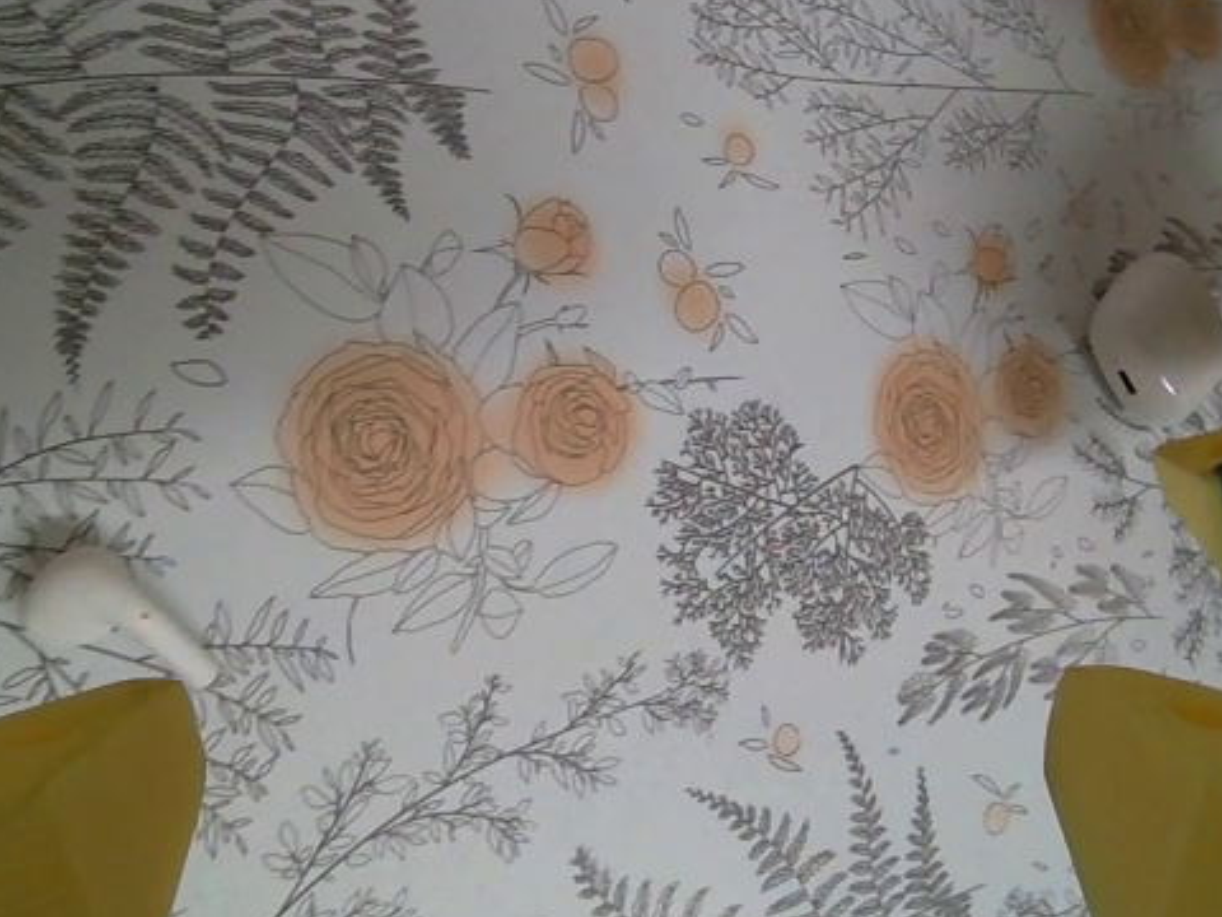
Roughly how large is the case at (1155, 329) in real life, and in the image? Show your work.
Real size ~ 4.3 cm
Endpoints: (1114, 278), (1206, 394)
Size in pixels = sqrt((1206 - 1114)**2 + (394 - 278)**2) = 148 px
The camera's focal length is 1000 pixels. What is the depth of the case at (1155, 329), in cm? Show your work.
Depth = focal length * real size / size in pixels = 1000 * 4.3 / 148 = 29.1 cm
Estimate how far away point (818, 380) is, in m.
0.247
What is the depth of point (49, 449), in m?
0.165
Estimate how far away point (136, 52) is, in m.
0.180
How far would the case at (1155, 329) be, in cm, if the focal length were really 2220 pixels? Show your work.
Depth = focal length * real size / size in pixels = 2220 * 4.3 / 148 = 64.5 cm
